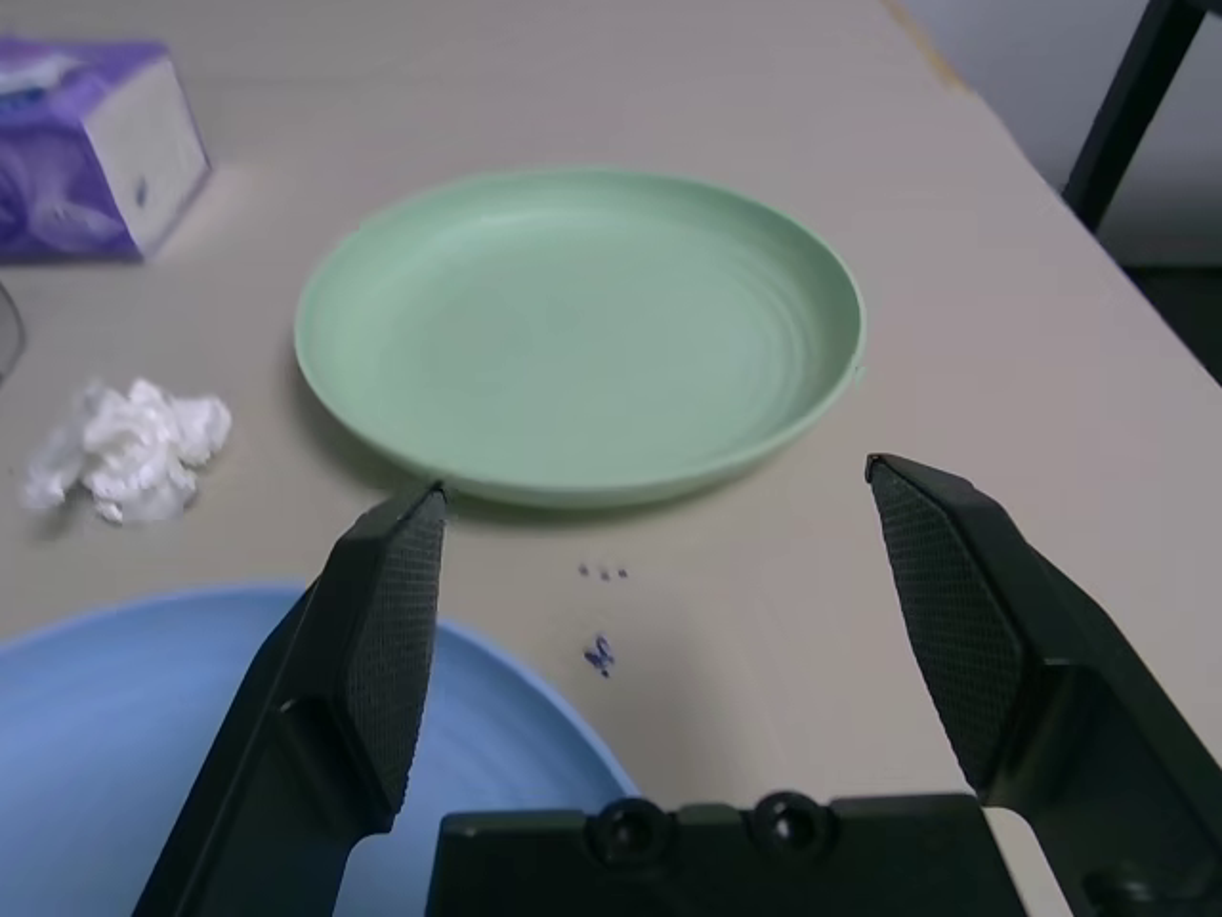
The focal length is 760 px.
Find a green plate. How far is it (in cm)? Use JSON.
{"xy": [545, 339], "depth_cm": 27.6}
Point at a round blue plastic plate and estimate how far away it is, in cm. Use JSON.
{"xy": [117, 696], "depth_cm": 17.8}
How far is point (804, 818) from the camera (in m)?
0.061
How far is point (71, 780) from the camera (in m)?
0.171
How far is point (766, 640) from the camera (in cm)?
19.8
